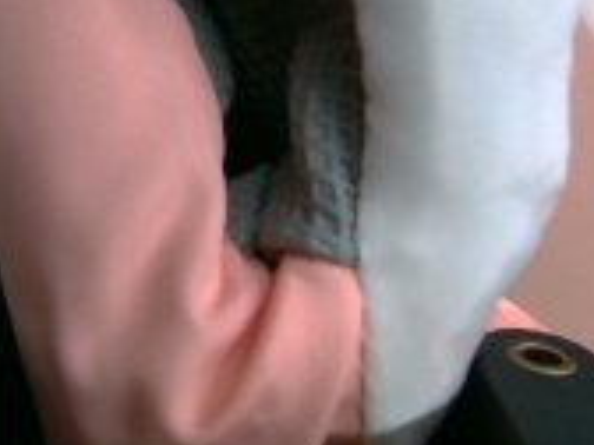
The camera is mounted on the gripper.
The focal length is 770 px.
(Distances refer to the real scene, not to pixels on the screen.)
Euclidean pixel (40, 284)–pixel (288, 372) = 2.3 cm.
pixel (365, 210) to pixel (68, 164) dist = 2.6 cm.
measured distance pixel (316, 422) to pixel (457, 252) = 1.9 cm.
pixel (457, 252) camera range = 7.1 cm.
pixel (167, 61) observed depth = 6.6 cm.
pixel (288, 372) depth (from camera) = 6.9 cm.
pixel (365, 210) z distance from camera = 7.0 cm.
